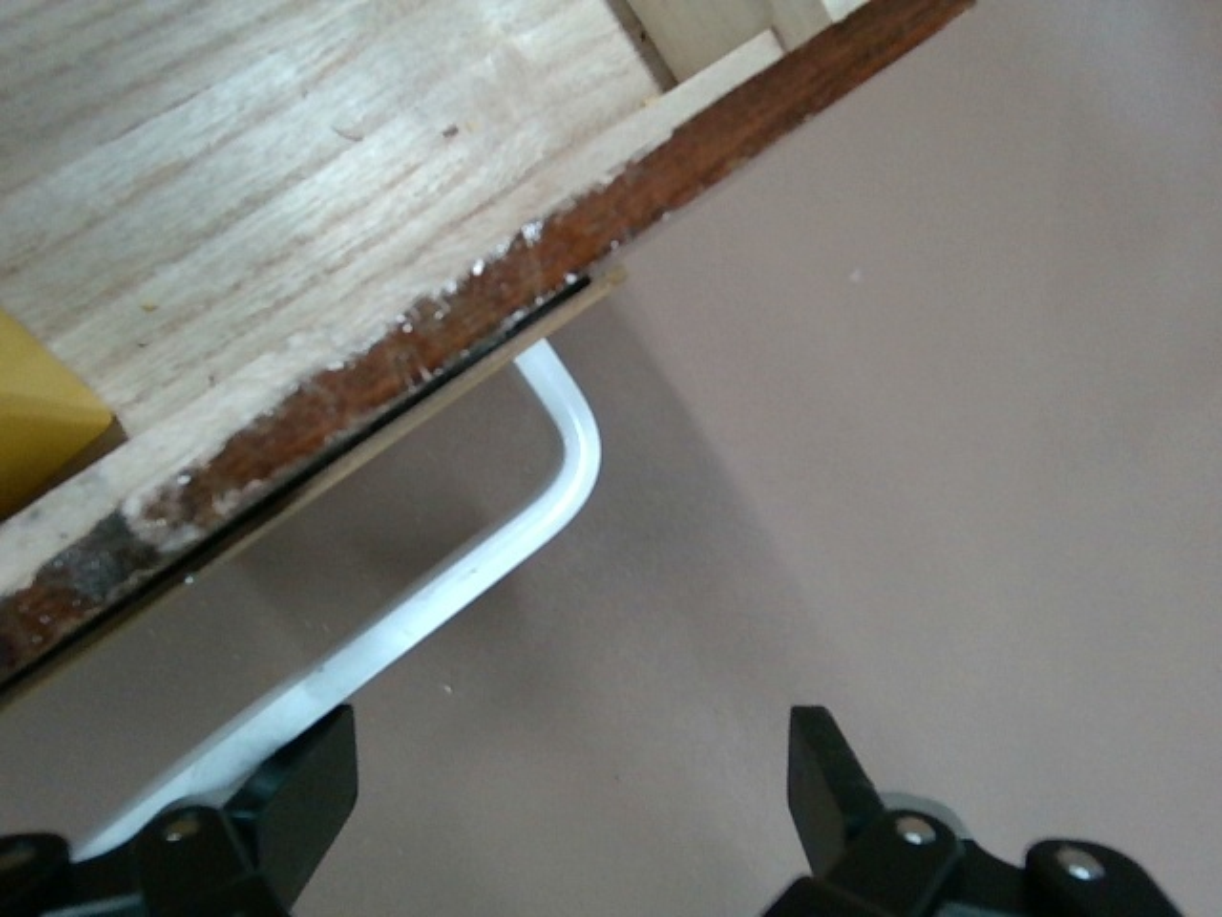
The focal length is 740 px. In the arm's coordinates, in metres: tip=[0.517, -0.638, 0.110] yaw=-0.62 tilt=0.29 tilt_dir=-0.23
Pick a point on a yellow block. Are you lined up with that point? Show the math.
Yellow block: at (52, 415)
Going straight down, the gripper lands at: (507, 641)
Gap right in the image ≈ -0.092 m
Gap up in the image ≈ 0.072 m
Image right, in the arm's axes = (cos(yaw), sin(yaw)) = (cos(-0.62), sin(-0.62)) = (0.814, -0.581)
Image up, in the arm's axes = (-sin(yaw), cos(yaw)) = (0.581, 0.814)
Move = gap right × image right + gap up × image up = -0.092 × (0.814, -0.581) + 0.072 × (0.581, 0.814) = (-0.033, 0.112) m
Target = tip + move = (0.517, -0.638) + (-0.033, 0.112) = (0.484, -0.526) m
Length of the move = √((-0.033)² + 0.112²) = 0.117 m
Lined up (within 0.02 m)? 0.117 ≥ 0.02, so no
